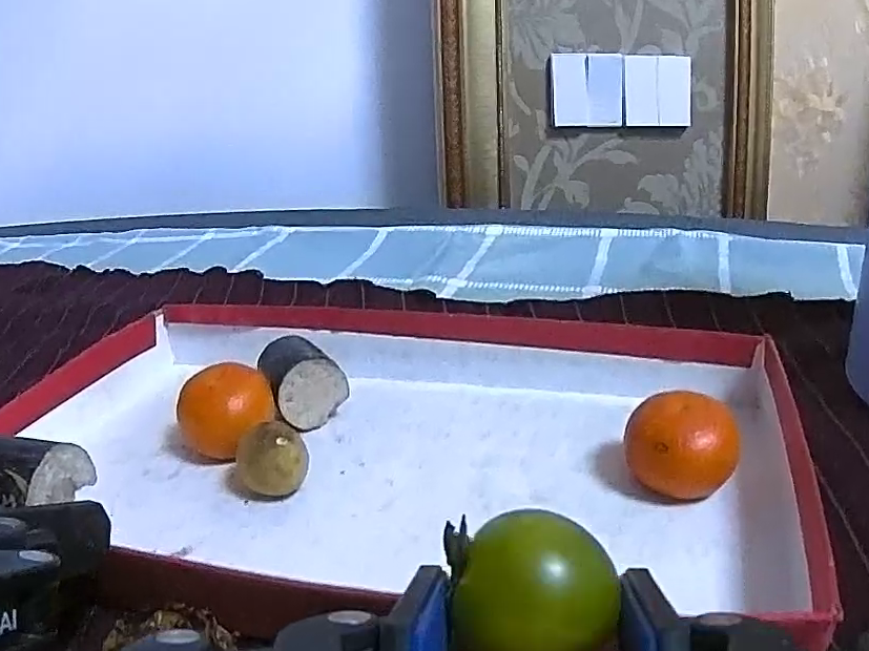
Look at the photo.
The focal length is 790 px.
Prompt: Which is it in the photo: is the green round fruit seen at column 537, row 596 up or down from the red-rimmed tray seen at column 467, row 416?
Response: down

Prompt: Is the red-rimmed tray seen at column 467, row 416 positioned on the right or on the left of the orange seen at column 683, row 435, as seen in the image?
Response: left

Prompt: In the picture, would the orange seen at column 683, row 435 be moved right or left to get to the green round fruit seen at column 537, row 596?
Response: left

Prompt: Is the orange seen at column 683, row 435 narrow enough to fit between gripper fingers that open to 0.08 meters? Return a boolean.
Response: true

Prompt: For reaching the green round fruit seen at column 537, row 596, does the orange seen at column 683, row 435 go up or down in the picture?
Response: down

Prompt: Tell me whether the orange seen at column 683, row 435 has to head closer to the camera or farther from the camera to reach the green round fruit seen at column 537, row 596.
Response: closer

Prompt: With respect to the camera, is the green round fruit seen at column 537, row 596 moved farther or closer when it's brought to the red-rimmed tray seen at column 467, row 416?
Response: farther

